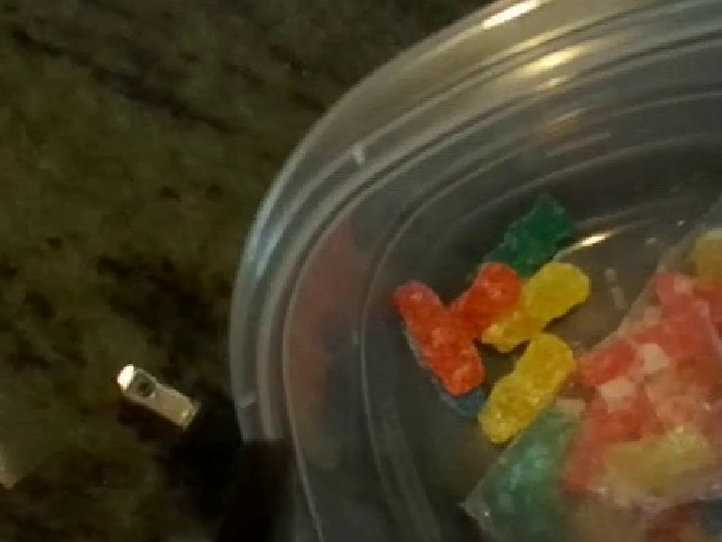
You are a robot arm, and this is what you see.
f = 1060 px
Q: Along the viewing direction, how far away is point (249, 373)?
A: It's roughly 0.187 m from the lens.
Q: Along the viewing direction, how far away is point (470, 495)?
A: It's roughly 0.256 m from the lens.
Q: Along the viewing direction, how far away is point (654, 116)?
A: It's roughly 0.218 m from the lens.
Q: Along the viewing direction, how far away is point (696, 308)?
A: It's roughly 0.224 m from the lens.
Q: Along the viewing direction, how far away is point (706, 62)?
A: It's roughly 0.182 m from the lens.
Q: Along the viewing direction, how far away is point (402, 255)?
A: It's roughly 0.226 m from the lens.
